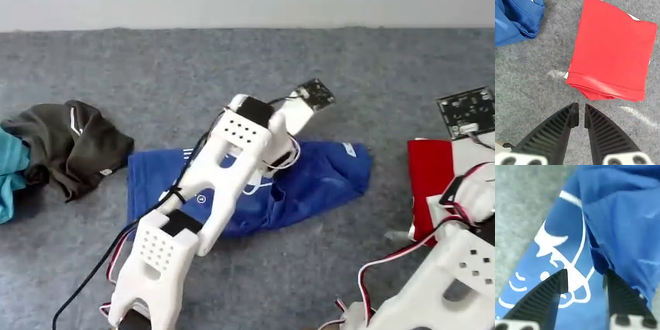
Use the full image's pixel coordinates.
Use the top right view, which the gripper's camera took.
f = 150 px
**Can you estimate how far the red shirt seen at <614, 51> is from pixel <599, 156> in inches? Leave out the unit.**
8.2

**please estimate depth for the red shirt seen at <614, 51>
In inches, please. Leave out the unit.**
10.3

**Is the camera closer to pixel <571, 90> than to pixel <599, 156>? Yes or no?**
no

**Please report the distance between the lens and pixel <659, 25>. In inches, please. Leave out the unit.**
13.4

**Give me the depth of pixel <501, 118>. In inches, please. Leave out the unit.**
10.6

